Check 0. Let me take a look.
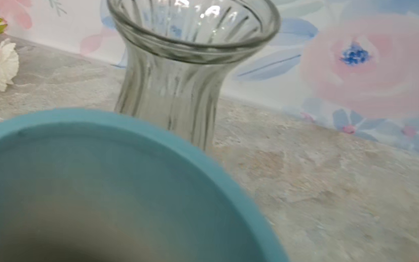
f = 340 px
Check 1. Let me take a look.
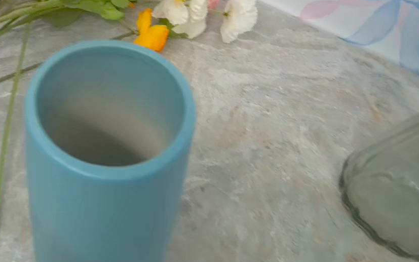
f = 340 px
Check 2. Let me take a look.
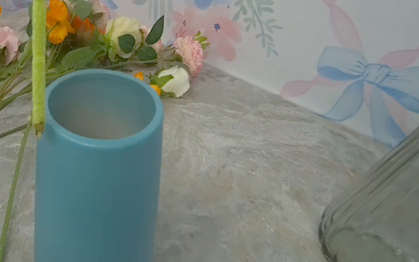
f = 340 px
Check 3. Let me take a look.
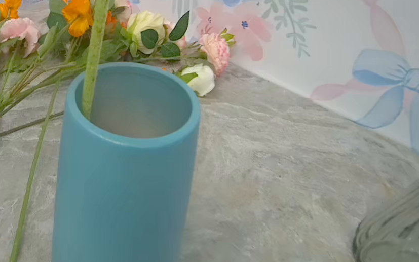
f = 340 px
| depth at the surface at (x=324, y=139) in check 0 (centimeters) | 50 |
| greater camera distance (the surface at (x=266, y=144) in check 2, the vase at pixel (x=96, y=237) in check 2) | surface at (x=266, y=144) in check 2 |
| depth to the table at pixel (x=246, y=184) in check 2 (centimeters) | 48 |
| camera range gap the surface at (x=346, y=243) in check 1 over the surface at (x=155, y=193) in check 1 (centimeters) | 25 |
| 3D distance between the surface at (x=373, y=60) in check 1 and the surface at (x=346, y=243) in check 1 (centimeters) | 26 |
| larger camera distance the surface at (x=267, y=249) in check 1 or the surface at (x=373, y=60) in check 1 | surface at (x=373, y=60) in check 1 |
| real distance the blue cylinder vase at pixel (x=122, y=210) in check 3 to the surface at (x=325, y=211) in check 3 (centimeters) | 34 |
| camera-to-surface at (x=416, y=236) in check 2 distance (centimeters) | 38 |
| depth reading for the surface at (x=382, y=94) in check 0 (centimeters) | 52 |
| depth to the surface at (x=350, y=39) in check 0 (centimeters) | 48 |
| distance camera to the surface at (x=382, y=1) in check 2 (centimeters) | 57 |
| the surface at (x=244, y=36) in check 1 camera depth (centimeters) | 53 |
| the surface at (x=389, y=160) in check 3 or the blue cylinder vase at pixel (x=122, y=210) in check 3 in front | blue cylinder vase at pixel (x=122, y=210) in check 3 |
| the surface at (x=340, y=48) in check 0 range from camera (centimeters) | 49 |
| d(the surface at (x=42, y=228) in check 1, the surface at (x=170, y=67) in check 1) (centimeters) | 10 |
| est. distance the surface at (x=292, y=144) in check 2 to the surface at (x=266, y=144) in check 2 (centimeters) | 4 |
